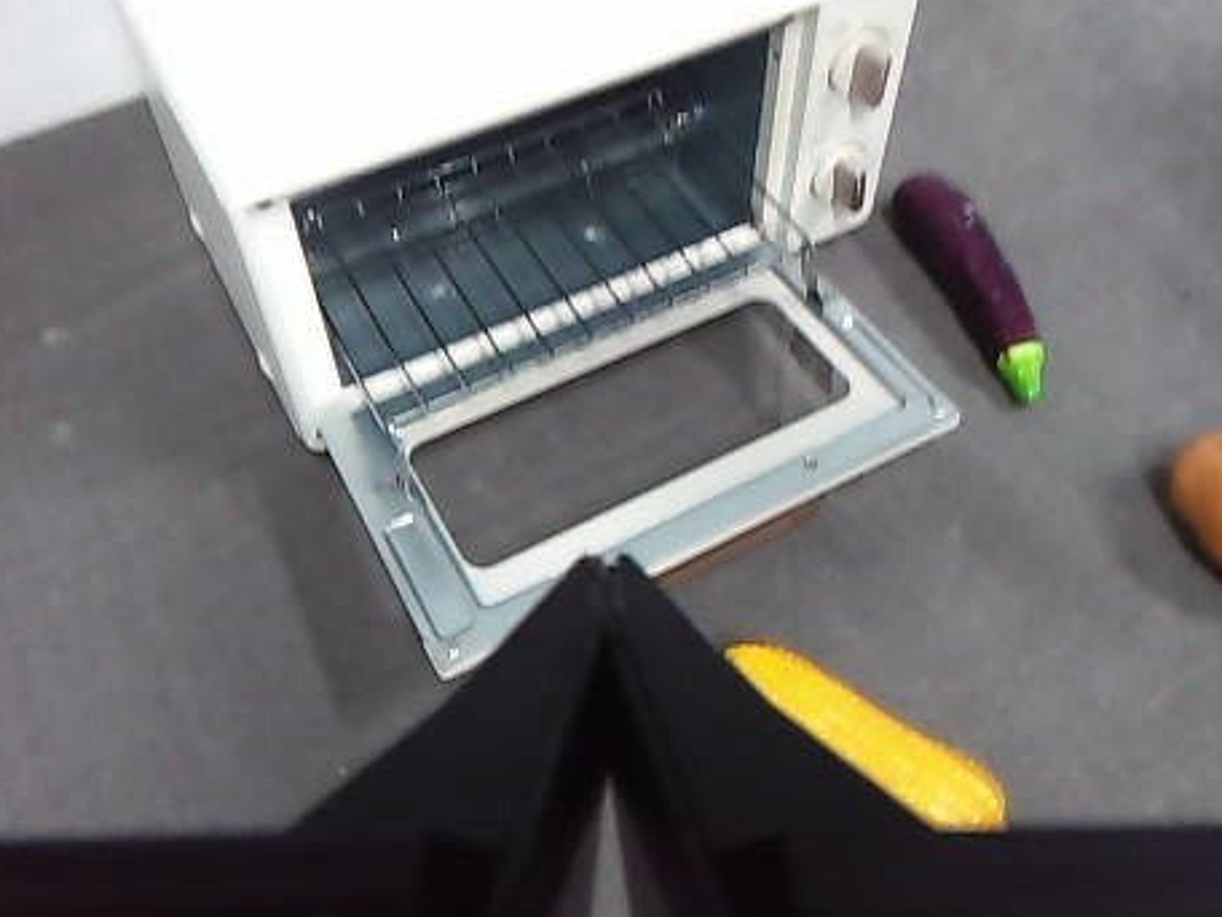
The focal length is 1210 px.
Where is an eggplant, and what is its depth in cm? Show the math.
Pixel: (939, 221)
Endpoints: (951, 304), (1010, 262)
Size in the image = sqrt((1010 - 951)^2 + (304 - 262)^2) = 72 px
Physical size ≈ 4.0 cm
Distance = focal length * physical size / size in the image = 1210 * 4.0 / 72 = 67.2 cm
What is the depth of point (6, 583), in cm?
61.3
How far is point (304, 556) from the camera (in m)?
0.62
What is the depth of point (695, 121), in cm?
73.6
